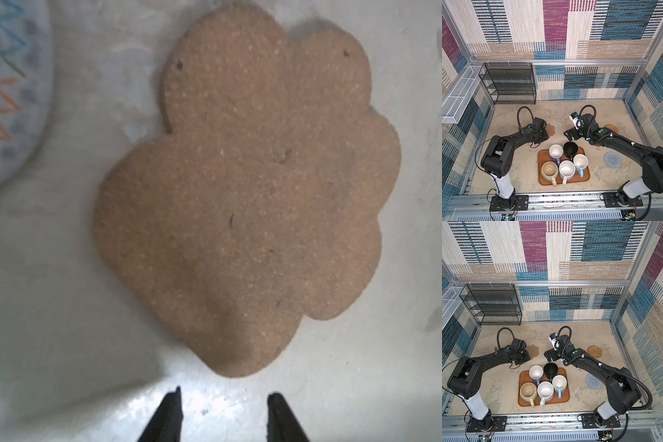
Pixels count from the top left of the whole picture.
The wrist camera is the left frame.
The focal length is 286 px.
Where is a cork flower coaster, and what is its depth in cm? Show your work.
Position in the image: (242, 190)
Edge pixels: (179, 338), (342, 31)
Size in pixels = √((342 - 179)² + (338 - 31)²) = 348 px
True size ≈ 12.3 cm
Distance = focal length × true size / size in pixels = 286 × 12.3 / 348 = 10.1 cm
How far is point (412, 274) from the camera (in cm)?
15.3
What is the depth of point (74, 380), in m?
0.09
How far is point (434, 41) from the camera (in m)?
0.14
